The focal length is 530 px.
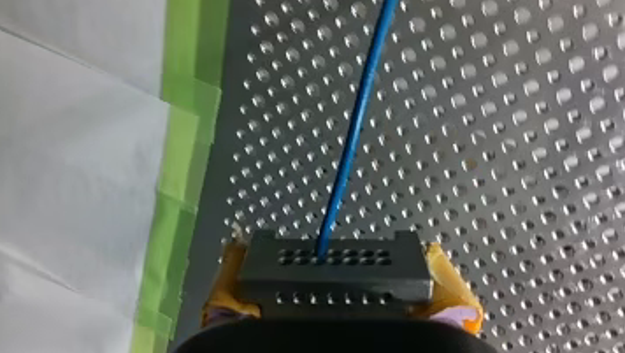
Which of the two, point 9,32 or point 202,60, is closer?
point 202,60

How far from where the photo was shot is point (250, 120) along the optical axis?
1.328 feet

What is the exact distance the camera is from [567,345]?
380 mm

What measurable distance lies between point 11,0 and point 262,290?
447 mm

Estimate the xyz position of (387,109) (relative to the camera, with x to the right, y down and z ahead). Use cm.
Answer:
(5.2, -4.6, 36.6)

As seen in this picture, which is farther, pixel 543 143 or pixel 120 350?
pixel 120 350

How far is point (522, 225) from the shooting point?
0.361 meters

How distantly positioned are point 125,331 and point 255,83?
30.3 centimetres

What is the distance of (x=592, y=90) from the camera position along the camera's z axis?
31.9 cm

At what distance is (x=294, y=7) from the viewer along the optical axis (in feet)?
1.197

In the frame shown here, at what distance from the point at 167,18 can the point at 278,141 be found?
0.122m

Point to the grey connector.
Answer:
(336, 266)

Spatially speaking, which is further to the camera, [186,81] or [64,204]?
[64,204]

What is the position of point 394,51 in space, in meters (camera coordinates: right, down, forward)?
(0.054, -0.083, 0.352)

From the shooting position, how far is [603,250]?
13.72 inches

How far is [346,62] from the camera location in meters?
0.365

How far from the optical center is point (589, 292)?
361 millimetres

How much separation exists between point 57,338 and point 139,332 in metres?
0.122
